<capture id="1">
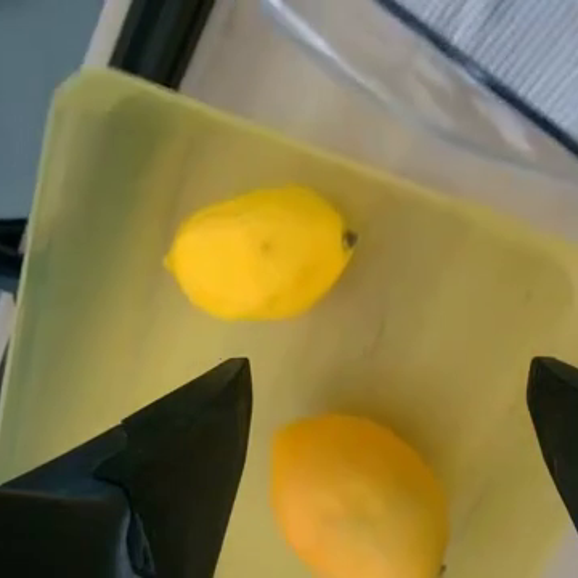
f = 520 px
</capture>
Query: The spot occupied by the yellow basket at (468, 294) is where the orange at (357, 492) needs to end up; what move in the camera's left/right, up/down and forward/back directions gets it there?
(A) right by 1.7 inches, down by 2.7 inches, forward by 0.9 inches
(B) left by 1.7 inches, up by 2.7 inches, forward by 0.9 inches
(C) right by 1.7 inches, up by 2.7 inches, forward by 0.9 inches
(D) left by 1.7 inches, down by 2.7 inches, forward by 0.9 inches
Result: (C)
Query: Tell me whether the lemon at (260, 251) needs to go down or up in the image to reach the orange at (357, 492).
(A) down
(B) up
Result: (A)
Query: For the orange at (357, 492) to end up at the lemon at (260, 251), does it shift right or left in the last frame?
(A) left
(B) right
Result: (A)
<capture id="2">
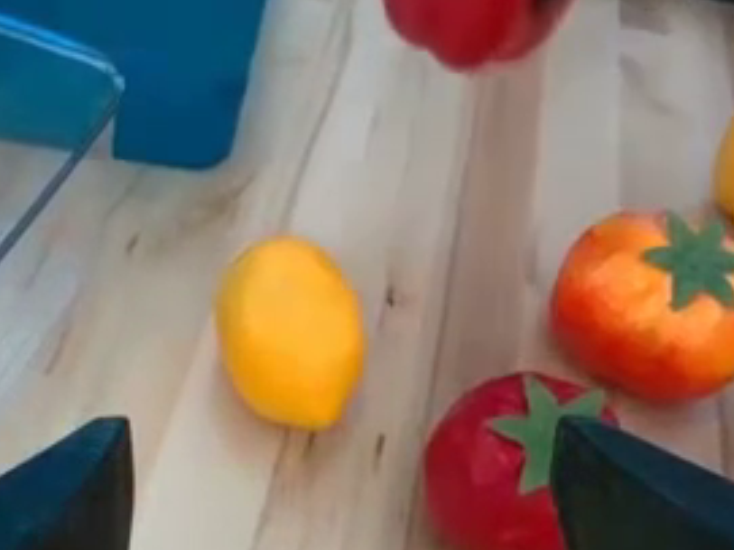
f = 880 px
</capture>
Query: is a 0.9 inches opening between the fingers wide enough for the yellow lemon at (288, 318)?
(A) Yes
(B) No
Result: (B)
